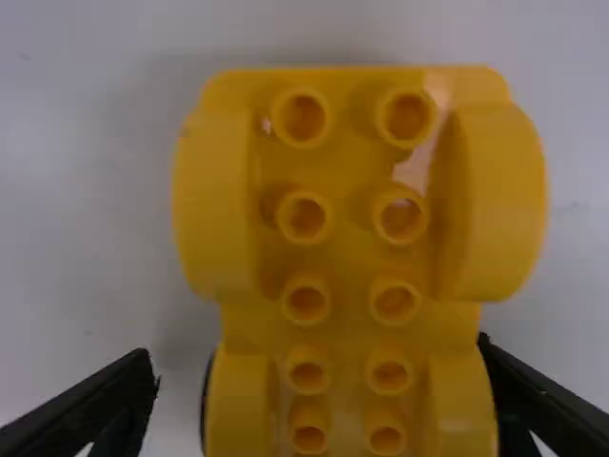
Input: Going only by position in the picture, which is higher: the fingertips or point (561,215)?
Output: point (561,215)
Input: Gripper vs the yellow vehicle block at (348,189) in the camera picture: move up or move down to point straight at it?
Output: up
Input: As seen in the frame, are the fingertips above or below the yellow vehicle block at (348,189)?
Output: below
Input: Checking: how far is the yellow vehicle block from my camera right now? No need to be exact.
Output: approx. 7 centimeters
